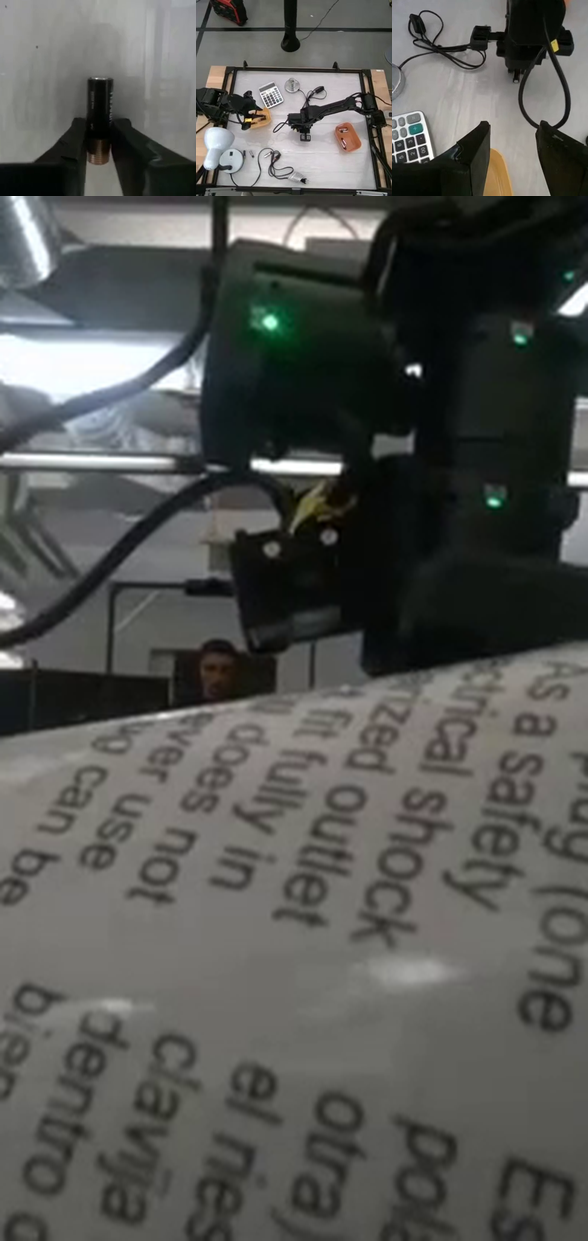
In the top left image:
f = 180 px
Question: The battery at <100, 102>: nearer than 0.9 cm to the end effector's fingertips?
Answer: No

